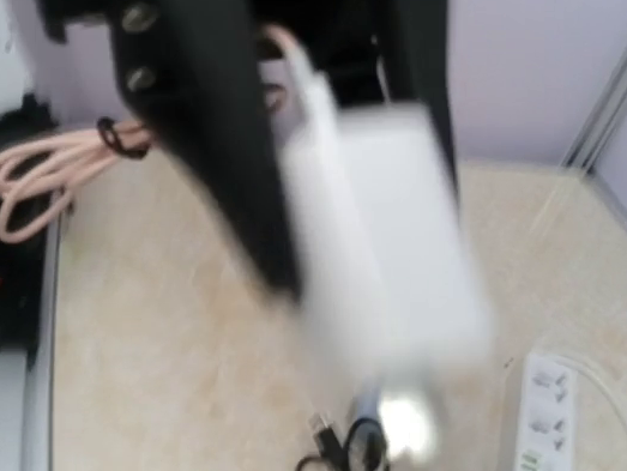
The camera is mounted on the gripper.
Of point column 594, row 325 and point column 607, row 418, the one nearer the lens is point column 607, row 418.
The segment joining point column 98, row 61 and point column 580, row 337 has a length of 0.58 m.
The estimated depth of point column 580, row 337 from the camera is 0.60 m.
